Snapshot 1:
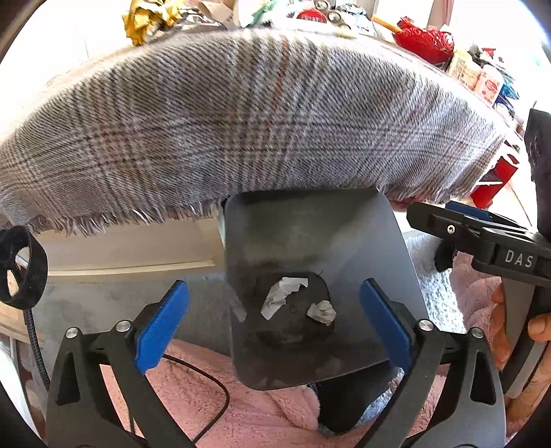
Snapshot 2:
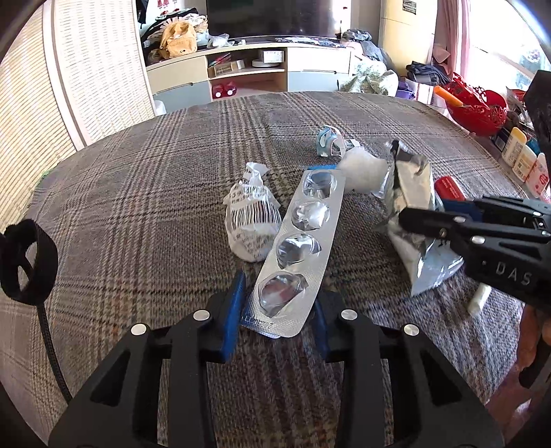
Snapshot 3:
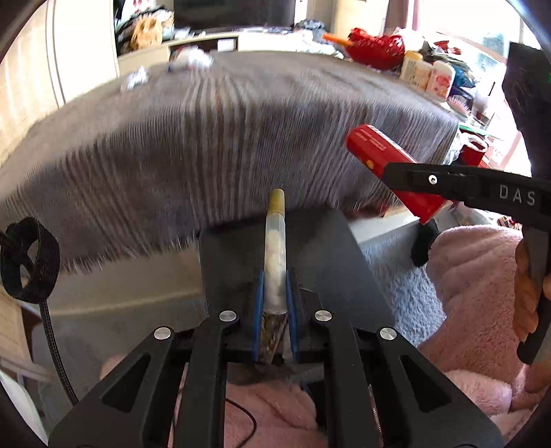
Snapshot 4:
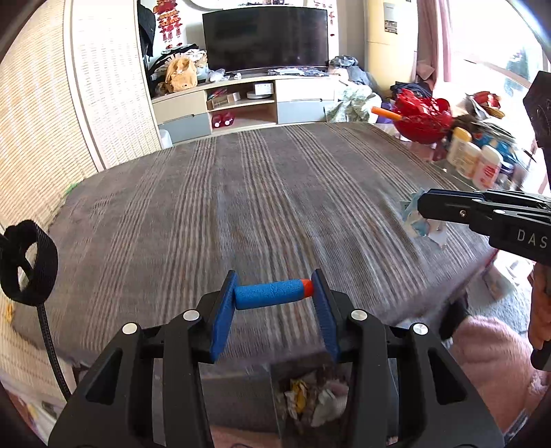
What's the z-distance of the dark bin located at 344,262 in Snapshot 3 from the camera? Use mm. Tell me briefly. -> Estimated at 233 mm.
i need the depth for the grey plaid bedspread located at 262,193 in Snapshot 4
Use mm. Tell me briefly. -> About 313 mm from the camera.
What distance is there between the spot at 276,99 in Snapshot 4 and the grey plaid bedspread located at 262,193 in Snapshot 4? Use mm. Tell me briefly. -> Straight line: 1322 mm.
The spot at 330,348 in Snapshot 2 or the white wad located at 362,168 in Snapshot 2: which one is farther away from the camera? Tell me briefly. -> That would be the white wad located at 362,168 in Snapshot 2.
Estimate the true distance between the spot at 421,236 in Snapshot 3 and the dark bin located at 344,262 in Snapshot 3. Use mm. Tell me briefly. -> Looks like 434 mm.
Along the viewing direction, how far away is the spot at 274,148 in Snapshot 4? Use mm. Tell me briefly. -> 428 mm or so.
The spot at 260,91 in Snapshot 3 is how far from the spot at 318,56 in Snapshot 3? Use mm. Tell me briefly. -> Estimated: 427 mm.
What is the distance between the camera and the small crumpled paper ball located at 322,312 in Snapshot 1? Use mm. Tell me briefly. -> Approximately 161 mm.
